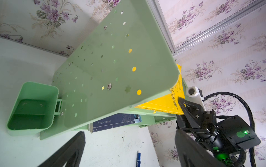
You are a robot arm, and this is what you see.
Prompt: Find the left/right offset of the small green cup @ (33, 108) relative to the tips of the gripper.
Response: 26.0 cm to the left.

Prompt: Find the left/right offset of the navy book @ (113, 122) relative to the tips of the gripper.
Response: 5.1 cm to the left.

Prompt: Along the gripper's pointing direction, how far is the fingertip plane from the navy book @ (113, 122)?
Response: Estimated 14.5 cm.

